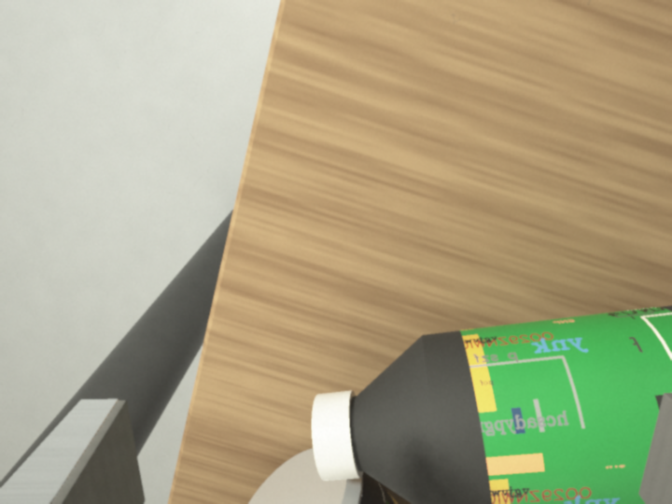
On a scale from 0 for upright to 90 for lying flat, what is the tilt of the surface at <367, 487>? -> 3°
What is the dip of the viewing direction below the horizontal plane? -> 66°
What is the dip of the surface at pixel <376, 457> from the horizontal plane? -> 38°
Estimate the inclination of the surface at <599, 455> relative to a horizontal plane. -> 21°
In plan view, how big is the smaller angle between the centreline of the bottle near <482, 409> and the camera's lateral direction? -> 11°
